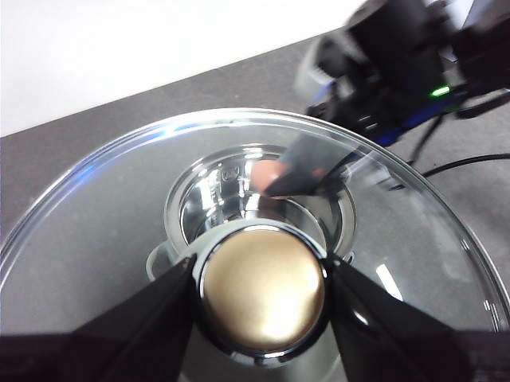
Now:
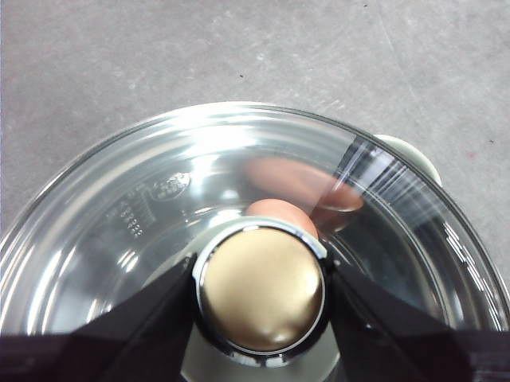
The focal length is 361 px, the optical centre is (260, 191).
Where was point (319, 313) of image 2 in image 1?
moved
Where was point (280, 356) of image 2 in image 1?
moved
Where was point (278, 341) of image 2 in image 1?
moved
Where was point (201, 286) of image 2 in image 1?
moved
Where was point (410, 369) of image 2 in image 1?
on the gripper
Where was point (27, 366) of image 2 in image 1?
on the gripper
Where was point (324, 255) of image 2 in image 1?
on the gripper
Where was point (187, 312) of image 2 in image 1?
on the gripper
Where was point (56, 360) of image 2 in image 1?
on the gripper
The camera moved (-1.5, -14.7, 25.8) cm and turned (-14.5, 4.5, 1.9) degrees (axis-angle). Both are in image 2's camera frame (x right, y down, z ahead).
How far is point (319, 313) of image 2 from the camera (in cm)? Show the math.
Match in image 1: it moved, so can't triangulate
Depth ≈ 10.8 cm
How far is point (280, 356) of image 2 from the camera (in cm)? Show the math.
Match in image 1: it moved, so can't triangulate
Depth ≈ 10.4 cm
